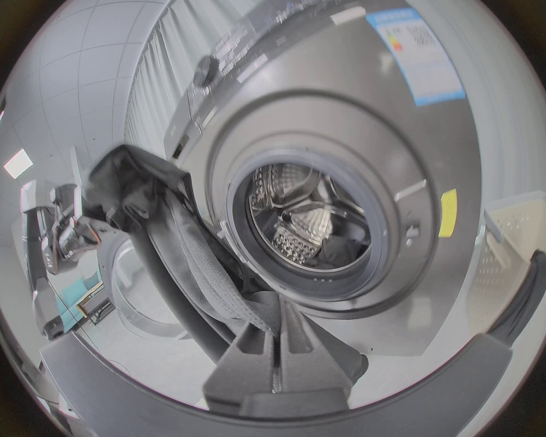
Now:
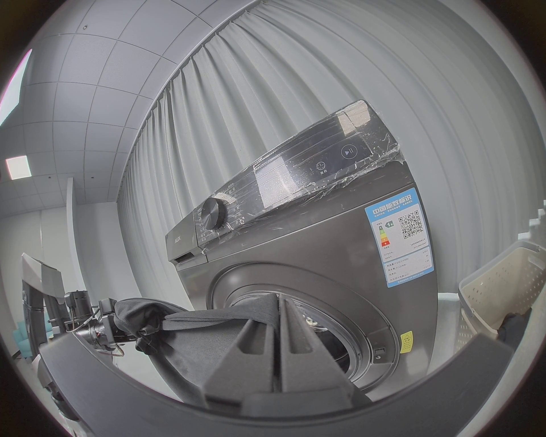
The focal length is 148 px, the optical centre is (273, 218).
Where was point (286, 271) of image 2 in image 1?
[286, 104]
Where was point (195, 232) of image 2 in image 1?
[188, 105]
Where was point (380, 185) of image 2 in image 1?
out of view
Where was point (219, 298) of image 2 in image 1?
[218, 181]
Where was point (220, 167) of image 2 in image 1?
hidden
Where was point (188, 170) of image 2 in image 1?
hidden
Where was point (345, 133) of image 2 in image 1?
out of view
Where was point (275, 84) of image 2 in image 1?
out of view
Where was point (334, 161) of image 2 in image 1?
out of view
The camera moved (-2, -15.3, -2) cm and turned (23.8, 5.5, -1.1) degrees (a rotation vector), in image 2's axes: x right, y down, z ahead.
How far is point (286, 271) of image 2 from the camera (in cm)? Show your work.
In image 1: (286, 104)
Lens distortion: too large to triangulate
Depth by eye ≈ 22.5 cm
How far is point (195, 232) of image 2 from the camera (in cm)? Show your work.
In image 1: (188, 105)
Lens distortion: too large to triangulate
Depth by eye ≈ 30.4 cm
